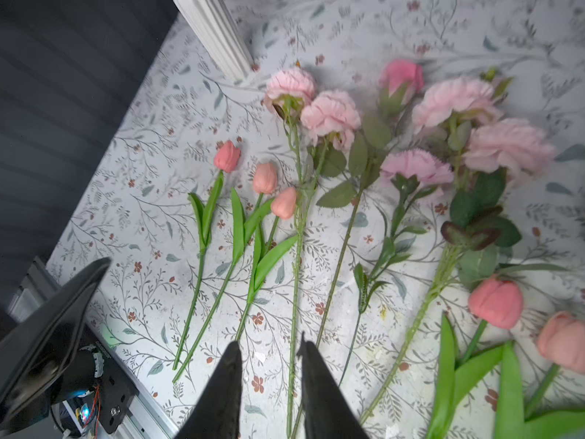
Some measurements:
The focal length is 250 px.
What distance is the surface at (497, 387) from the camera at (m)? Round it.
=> 0.26 metres
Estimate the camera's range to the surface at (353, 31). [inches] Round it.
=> 16 inches
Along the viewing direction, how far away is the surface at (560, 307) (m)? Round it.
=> 0.26 metres
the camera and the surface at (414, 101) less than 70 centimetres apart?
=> yes
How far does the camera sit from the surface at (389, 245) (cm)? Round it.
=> 27 centimetres
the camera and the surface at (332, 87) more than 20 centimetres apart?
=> yes
